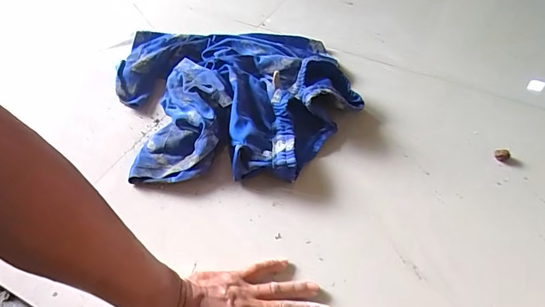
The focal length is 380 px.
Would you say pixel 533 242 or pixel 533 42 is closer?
pixel 533 242

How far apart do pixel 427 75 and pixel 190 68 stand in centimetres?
40.6

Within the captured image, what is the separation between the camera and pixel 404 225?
46.5cm

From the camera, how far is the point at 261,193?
0.490 meters

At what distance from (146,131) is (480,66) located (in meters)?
0.935

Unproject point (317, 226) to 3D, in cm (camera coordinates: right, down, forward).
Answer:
(5.4, 8.9, 46.1)

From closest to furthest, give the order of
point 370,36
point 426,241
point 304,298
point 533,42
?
point 304,298, point 426,241, point 370,36, point 533,42

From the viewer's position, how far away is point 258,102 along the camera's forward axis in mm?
566

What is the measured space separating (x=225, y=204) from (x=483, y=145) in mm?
377

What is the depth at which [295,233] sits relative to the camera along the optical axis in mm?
452

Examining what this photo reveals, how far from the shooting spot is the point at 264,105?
0.560 m

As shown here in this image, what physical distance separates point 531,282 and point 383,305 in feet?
0.570

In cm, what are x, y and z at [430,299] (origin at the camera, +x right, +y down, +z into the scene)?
(17.0, 15.7, 40.6)

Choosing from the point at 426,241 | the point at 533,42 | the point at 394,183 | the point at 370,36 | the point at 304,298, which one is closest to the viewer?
the point at 304,298

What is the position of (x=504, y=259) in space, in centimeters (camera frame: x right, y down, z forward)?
(27.0, 12.3, 44.0)

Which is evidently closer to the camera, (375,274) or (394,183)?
(375,274)

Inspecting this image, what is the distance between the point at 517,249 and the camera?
1.470 feet

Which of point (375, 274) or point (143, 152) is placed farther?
point (143, 152)

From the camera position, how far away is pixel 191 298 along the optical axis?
0.357 metres

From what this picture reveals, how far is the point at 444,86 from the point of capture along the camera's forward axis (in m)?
0.638

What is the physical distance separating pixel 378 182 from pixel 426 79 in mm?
249

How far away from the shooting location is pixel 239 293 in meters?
0.376

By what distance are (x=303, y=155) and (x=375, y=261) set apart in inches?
6.54
